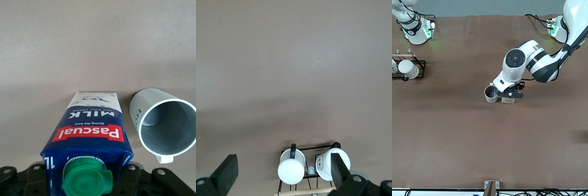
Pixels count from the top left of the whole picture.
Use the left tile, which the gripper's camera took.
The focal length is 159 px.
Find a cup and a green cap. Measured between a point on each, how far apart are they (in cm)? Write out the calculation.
Cup: at (168, 125), depth ≈ 27.9 cm
Green cap: at (86, 181), depth ≈ 10.2 cm
Offset across the image ≈ 13.1 cm
Depth offset = 27.9 − 10.2 = 17.7 cm
Straight-line distance = √(offset across the image² + depth offset²) = √(13.1² + 17.7²) = 22.0 cm
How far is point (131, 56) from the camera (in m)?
0.28
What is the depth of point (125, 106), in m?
0.30
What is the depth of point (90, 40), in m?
0.27
